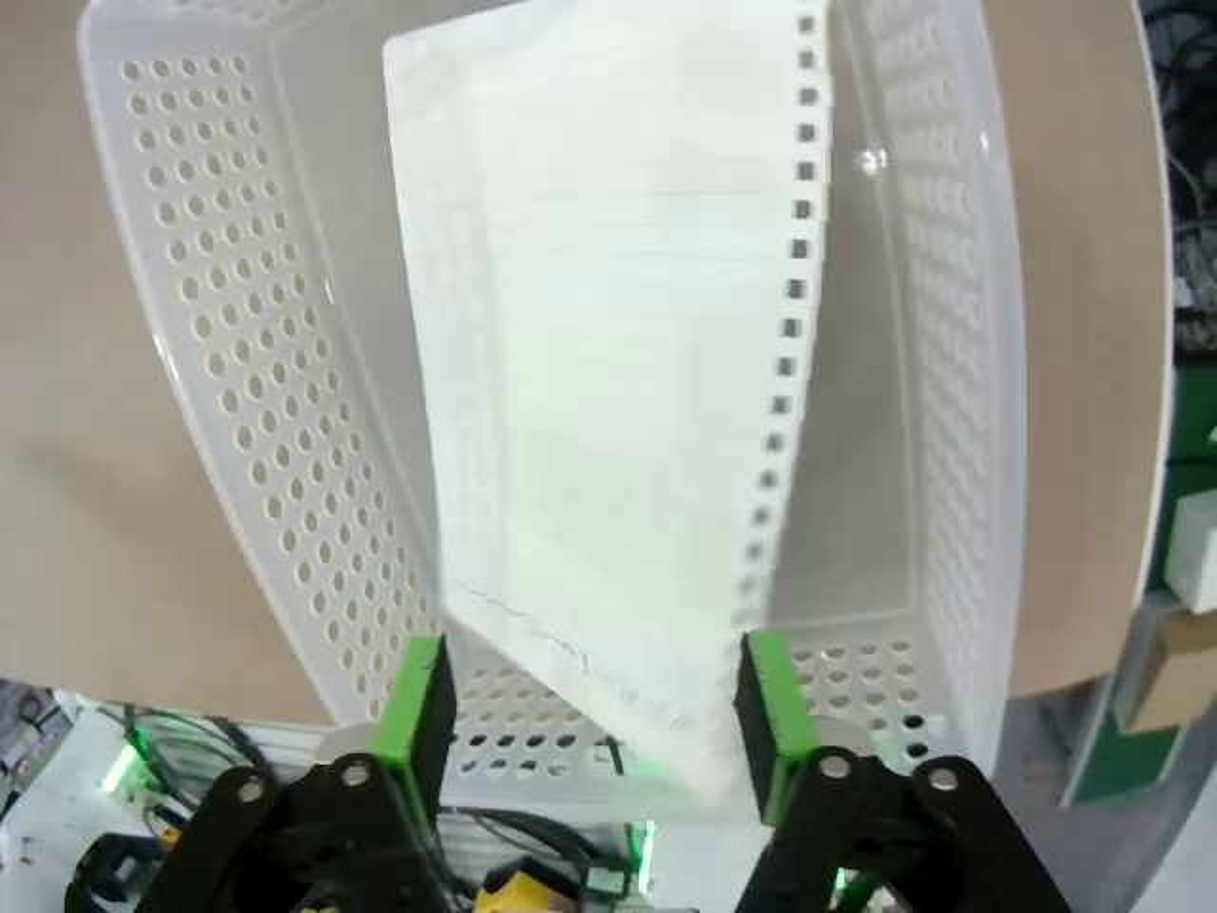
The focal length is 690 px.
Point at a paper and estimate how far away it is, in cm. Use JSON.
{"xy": [611, 162], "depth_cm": 18.8}
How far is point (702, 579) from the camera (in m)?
0.24
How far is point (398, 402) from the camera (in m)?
0.24
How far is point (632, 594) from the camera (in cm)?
25.0
